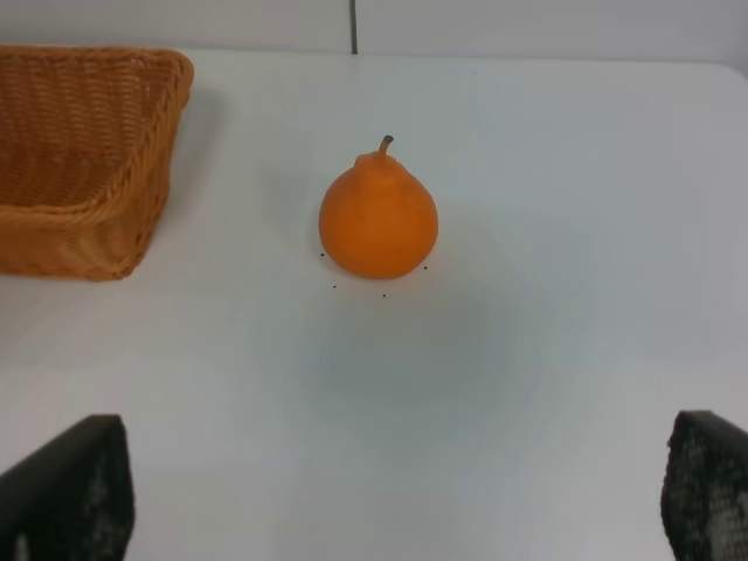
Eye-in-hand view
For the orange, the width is 8.5 centimeters.
